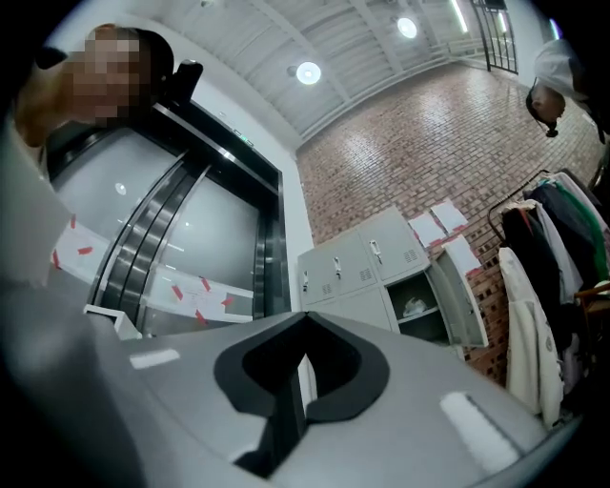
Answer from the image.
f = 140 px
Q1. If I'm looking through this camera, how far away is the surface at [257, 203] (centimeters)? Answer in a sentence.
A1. The camera sees the surface at [257, 203] at a depth of 151.7 centimeters.

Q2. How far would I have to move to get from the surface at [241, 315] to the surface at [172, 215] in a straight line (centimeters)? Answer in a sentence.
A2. The distance from the surface at [241, 315] to the surface at [172, 215] is 82.1 centimeters.

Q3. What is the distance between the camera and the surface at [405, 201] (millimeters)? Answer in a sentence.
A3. Along the camera's viewing axis, the surface at [405, 201] is 1202 millimeters out.

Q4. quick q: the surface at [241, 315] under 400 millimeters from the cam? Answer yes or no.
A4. No.

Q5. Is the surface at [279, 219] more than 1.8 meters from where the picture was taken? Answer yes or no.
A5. No.

